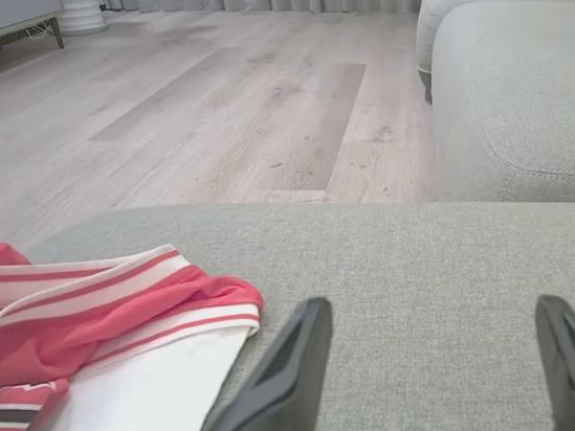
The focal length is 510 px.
1. The surface at [220, 31] — depth?
The surface at [220, 31] has a depth from the camera of 3.06 m.
2. how far away is the surface at [166, 26] from the camera in this shot
The camera sees the surface at [166, 26] at a depth of 3.28 m.
3. Who's closer to the camera, the surface at [223, 189] or the surface at [455, 125]?
Comparing the surface at [223, 189] with the surface at [455, 125], the nearer to the camera is the surface at [455, 125].
4. Can you estimate how far the surface at [223, 189] is from the surface at [97, 402]?
The estimated distance from the surface at [223, 189] to the surface at [97, 402] is 1.08 m.
